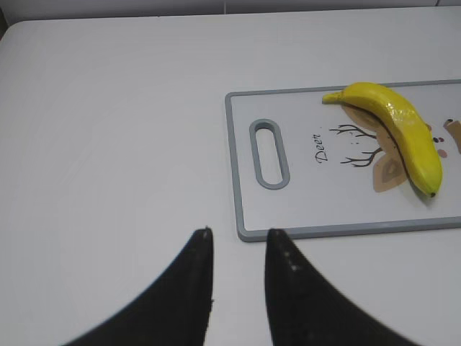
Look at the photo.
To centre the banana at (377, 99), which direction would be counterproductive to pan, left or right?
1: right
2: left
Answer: 2
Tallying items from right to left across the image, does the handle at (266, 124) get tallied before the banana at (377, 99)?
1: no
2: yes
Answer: 1
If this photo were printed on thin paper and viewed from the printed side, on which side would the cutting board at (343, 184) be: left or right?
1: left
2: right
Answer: 2
